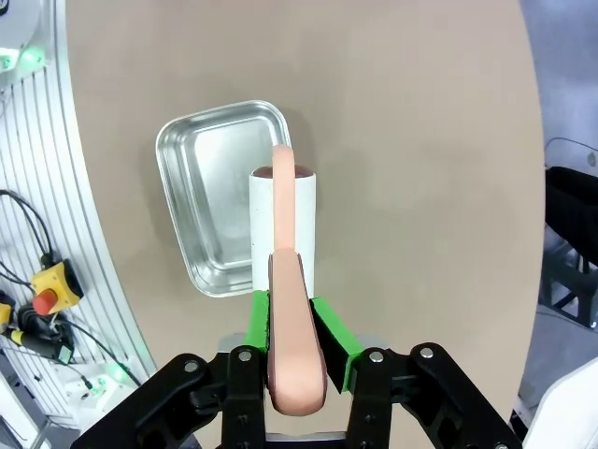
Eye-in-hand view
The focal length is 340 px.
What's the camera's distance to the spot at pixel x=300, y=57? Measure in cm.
33.6 centimeters.
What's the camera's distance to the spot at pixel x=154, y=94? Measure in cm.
33.4 centimeters.
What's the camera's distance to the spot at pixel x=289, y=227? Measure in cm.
17.4 centimeters.
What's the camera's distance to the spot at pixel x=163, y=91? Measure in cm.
33.5 centimeters.
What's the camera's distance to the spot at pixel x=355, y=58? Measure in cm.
34.0 centimeters.
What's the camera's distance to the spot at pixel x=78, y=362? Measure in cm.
59.0 centimeters.
